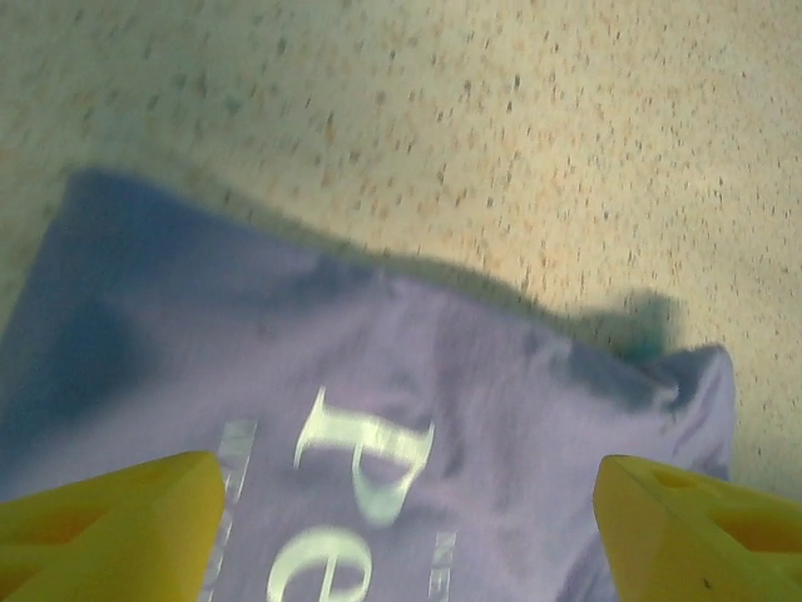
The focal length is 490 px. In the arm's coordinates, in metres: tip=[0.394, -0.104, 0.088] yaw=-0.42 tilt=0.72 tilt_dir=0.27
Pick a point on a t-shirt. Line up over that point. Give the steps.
T-shirt: pixel (410, 435)
Where the gripper would land: (299, 413)
Offset right in the image: about 0.037 m
Offset up in the image: about -0.013 m
Image right, in the arm's axes = (cos(yaw), sin(yaw)) = (cos(-0.42), sin(-0.42)) = (0.913, -0.408)
Image up, in the arm's axes = (-sin(yaw), cos(yaw)) = (0.408, 0.913)
Move = offset right * image right + offset up * image up = 0.037 * (0.913, -0.408) + (-0.013) * (0.408, 0.913) = (0.028, -0.027) m
New position = tip + move = (0.394, -0.104) + (0.028, -0.027) = (0.422, -0.131) m
Distance to move = sqrt(0.028^2 + (-0.027)^2) = 0.039 m
Lined up before the move (within 0.02 m)? 0.039 >= 0.02, so no
